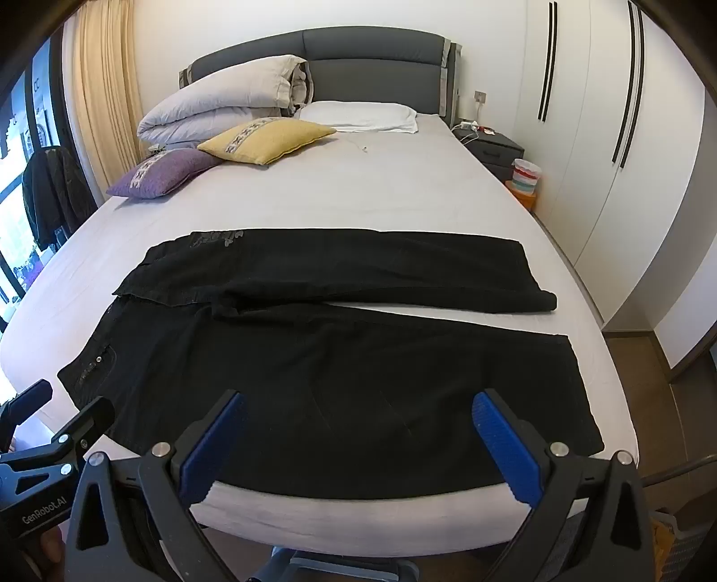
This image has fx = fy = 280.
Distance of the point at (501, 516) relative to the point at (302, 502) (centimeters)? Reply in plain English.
In the real scene, the point at (302, 502) and the point at (501, 516) are separated by 22.5 centimeters, point to point.

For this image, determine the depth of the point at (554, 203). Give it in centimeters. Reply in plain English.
Along the camera's viewing axis, the point at (554, 203) is 139.4 centimeters out.

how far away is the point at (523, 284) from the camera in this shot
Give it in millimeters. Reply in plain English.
The z-distance from the camera to the point at (523, 284) is 433 millimeters.

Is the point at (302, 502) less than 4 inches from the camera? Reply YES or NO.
NO

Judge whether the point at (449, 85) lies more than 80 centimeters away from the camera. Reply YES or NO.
YES

